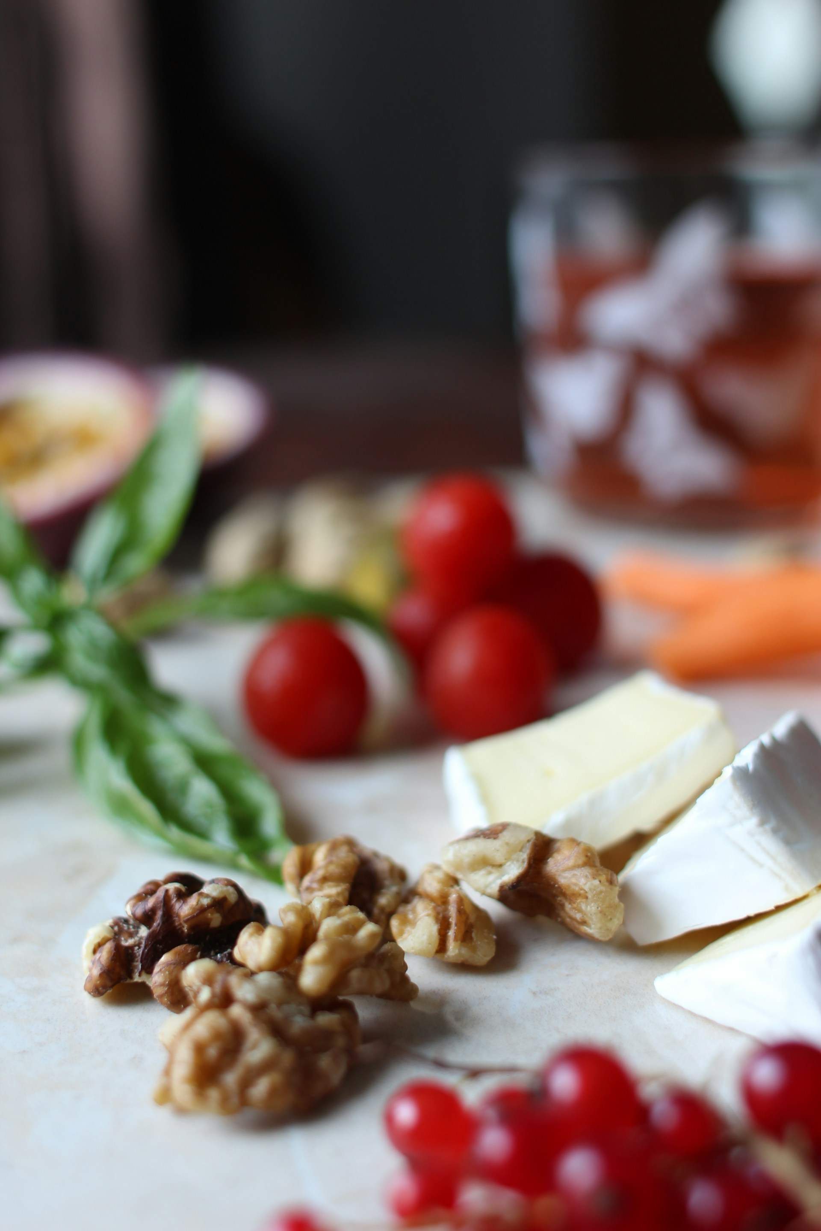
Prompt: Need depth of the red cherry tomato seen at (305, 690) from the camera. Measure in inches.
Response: That's 13.8in.

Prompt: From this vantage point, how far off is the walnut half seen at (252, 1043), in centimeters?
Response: Approximately 25.7cm.

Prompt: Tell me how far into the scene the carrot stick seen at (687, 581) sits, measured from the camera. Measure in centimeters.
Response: It's 41.2cm away.

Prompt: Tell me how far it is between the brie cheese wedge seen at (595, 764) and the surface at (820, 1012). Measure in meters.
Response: Approximately 0.060m.

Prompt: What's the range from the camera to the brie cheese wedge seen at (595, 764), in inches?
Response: The depth is 12.0in.

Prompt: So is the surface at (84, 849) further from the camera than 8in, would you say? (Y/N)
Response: Y

